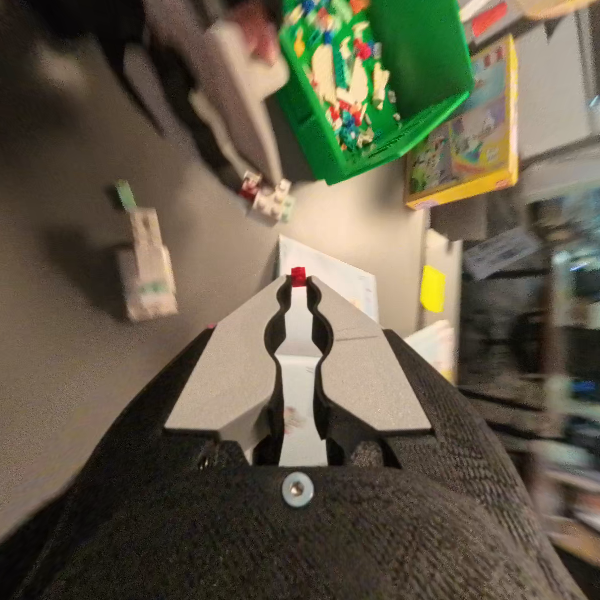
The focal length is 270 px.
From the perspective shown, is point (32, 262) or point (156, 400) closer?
point (156, 400)

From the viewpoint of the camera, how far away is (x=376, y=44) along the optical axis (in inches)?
15.42

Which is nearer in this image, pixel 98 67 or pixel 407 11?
pixel 98 67

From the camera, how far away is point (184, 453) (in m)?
0.059

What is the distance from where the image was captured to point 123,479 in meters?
0.055

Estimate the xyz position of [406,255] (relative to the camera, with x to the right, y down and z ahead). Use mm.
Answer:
(182, -74, 457)

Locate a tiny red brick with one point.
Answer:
[298, 280]

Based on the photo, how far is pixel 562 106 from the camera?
3.251 metres

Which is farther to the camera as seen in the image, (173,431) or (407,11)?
(407,11)

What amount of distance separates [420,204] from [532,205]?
578.8 cm

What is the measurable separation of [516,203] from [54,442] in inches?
209.05

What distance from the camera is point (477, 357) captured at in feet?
9.023

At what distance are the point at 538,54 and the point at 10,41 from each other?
4.312 metres

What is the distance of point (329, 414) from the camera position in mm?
70

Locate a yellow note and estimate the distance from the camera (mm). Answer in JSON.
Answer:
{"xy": [432, 288], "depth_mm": 520}

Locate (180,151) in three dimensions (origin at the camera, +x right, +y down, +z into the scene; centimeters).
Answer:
(-9.7, -12.1, 22.2)

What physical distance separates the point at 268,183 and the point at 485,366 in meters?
3.424

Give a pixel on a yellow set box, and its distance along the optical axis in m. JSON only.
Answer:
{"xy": [466, 126], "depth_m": 0.391}

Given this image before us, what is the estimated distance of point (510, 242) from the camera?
208.6 centimetres

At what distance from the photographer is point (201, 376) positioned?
78 mm
